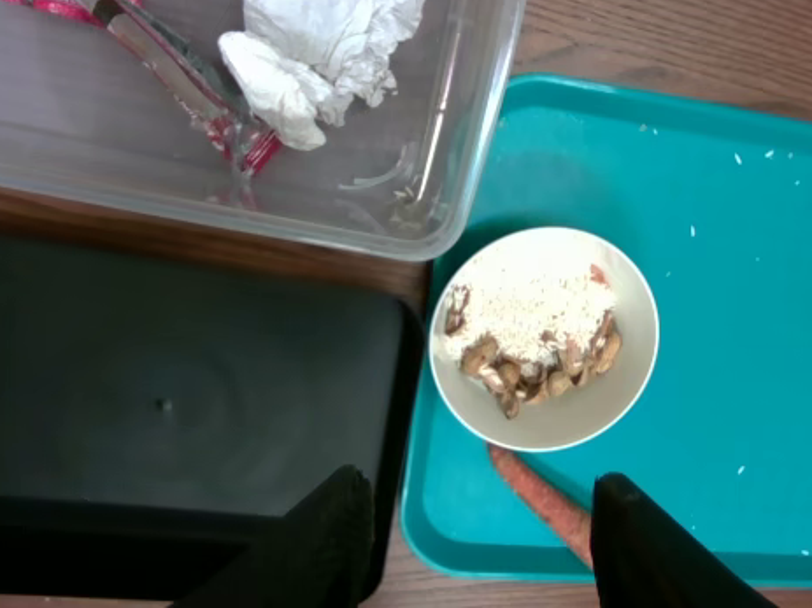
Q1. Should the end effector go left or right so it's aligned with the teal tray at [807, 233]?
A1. Right.

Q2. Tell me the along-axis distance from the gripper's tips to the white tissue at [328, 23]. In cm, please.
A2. 20.7 centimeters.

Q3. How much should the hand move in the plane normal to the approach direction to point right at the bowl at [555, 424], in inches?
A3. Right: 1.6 inches / down: 5.2 inches.

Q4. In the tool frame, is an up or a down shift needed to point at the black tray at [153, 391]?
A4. Down.

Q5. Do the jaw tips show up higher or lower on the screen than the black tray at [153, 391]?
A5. Lower.

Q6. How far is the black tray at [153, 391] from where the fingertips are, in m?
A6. 0.281 meters.

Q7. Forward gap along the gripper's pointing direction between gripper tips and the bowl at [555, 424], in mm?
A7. 182 millimeters.

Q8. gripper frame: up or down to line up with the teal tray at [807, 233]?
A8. Down.

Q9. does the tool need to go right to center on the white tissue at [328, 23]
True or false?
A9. False.

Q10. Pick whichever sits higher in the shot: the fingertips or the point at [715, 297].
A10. The point at [715, 297].

